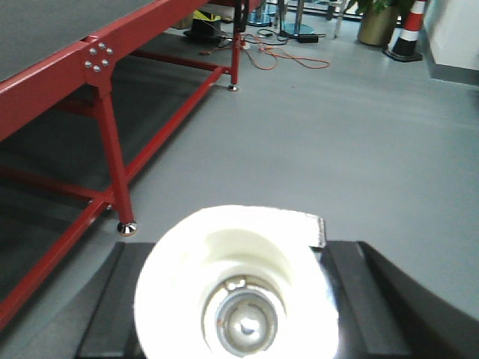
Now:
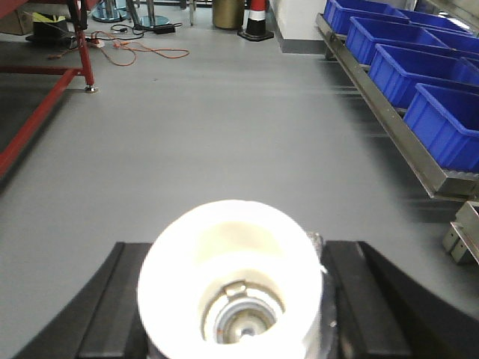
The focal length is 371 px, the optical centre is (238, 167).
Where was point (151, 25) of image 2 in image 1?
[295, 33]
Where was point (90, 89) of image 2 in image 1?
[233, 87]
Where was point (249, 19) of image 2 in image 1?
[399, 38]
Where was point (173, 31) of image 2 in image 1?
[316, 41]
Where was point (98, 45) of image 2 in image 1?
[244, 47]
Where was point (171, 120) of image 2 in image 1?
[303, 129]
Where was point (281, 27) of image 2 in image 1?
[434, 50]
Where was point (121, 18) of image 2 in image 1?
[269, 23]
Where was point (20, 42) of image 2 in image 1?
[178, 35]
